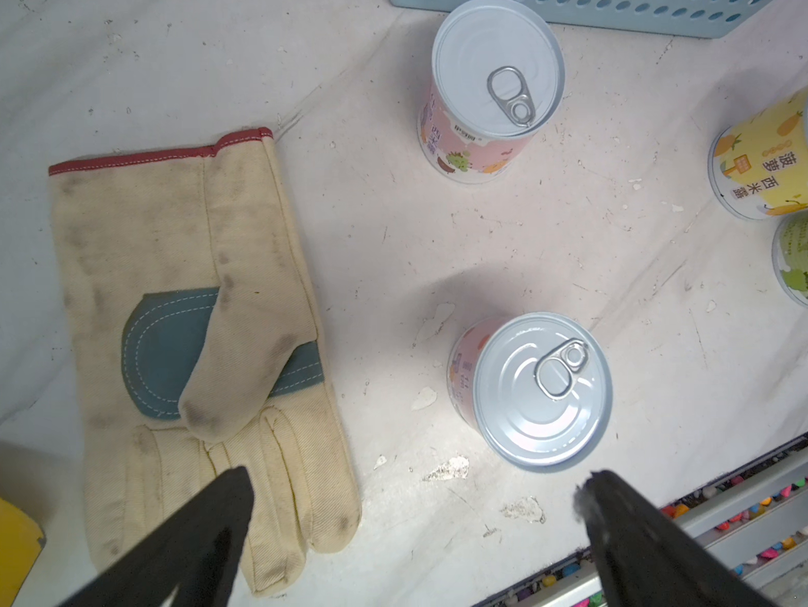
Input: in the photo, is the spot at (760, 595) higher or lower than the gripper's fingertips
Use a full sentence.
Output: The spot at (760, 595) is lower in the photo.
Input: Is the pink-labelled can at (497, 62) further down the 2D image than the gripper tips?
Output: Nope.
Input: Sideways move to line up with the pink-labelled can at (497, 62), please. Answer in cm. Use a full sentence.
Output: The off-center distance of the pink-labelled can at (497, 62) from the gripper centerline is 4.1 centimeters right.
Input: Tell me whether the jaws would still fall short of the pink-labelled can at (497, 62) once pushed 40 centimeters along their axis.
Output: nope
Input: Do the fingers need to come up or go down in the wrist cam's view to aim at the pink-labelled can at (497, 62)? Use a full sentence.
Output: Aiming the end effector at the pink-labelled can at (497, 62) requires, in the camera image, a move up.
